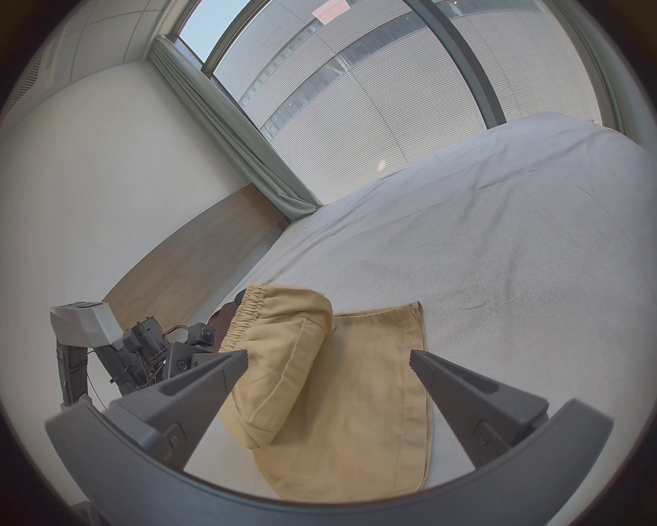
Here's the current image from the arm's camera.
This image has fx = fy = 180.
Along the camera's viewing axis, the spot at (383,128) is 0.888 metres out.
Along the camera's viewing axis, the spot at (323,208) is 1.188 metres out.
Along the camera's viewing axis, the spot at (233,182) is 1.176 metres out.
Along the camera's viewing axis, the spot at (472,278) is 0.195 metres out.
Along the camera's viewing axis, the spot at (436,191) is 0.429 metres out.
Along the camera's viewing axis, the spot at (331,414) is 0.176 metres out.
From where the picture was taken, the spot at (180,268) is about 0.792 metres away.
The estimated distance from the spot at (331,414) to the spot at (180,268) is 1.019 metres.
